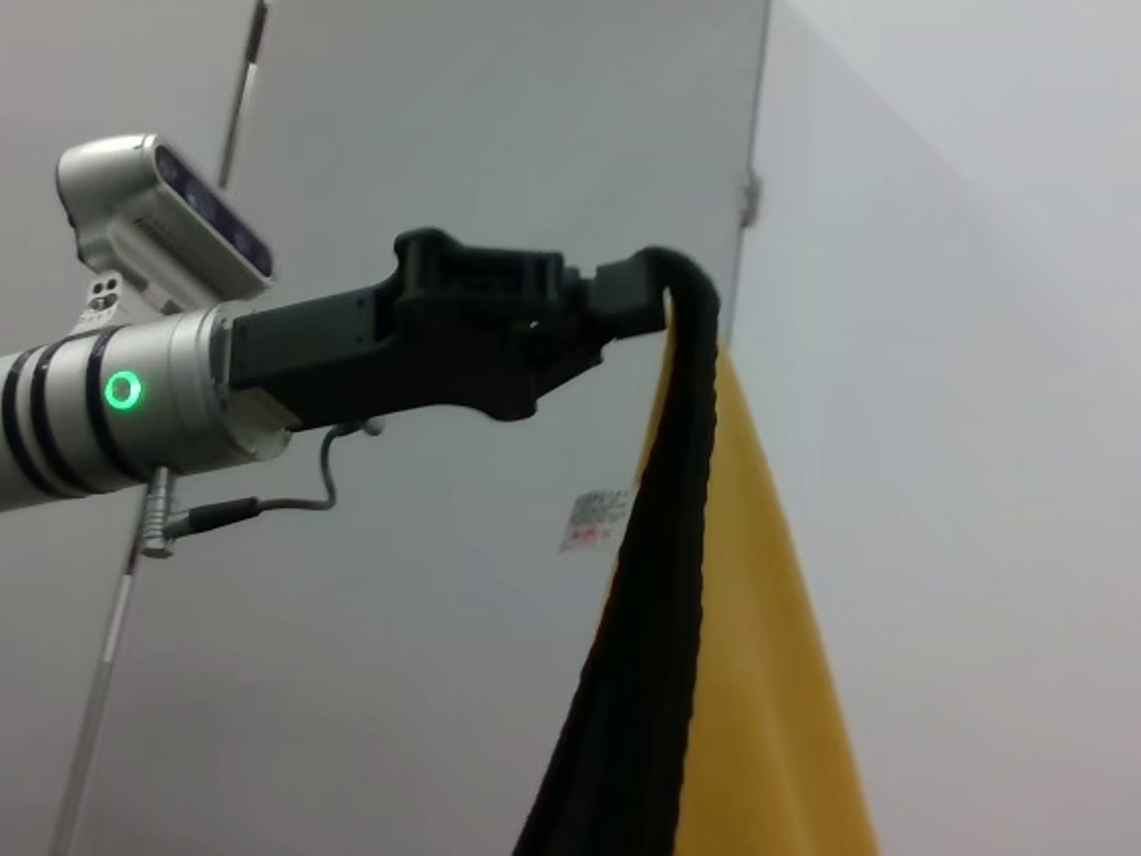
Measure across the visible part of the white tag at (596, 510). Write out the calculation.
Actual size ≈ 4.1 cm
Edges: (596, 490), (598, 548)
Size in pixels = √((598 - 596)² + (548 - 490)²) = 58 px
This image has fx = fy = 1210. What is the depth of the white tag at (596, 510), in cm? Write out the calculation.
Distance from the camera = focal length × actual size / size in pixels = 1210 × 4.1 / 58 = 85.5 cm
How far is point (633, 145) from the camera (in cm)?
95.7
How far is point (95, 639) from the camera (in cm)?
71.6
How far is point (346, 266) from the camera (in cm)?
83.8
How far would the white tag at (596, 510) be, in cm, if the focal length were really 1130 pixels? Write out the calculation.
Distance from the camera = focal length × actual size / size in pixels = 1130 × 4.1 / 58 = 79.9 cm
